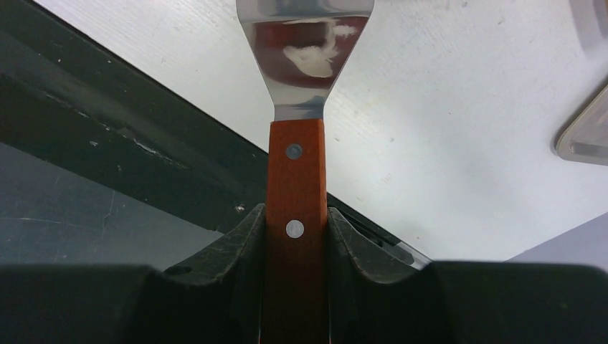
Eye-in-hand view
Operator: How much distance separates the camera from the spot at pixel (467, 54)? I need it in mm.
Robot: Approximately 265 millimeters
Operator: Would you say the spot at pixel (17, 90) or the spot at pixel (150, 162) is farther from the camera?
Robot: The spot at pixel (150, 162)
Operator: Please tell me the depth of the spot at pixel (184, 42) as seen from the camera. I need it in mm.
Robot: Approximately 232 millimeters
